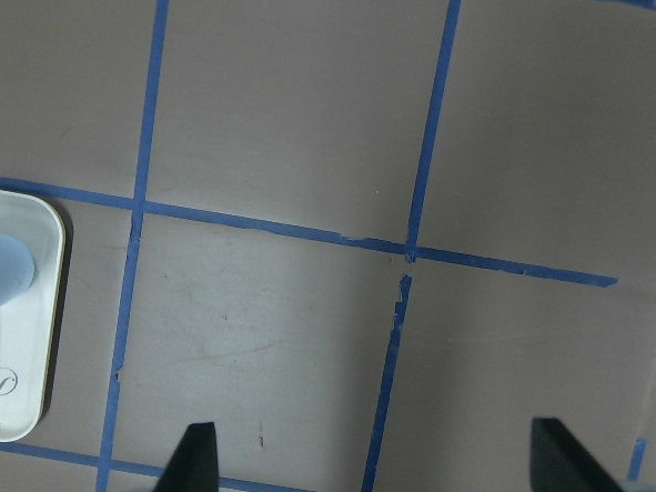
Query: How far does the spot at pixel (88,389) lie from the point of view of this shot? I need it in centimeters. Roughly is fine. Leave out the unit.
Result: 47
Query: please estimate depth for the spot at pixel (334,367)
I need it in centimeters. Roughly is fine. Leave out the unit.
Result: 46
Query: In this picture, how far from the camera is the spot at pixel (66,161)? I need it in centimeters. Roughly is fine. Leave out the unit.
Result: 45
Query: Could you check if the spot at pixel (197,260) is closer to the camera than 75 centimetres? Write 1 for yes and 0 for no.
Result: 1
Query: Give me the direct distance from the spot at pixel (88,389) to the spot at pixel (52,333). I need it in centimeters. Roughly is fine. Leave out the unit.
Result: 6
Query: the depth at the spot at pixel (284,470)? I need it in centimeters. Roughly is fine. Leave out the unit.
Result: 47
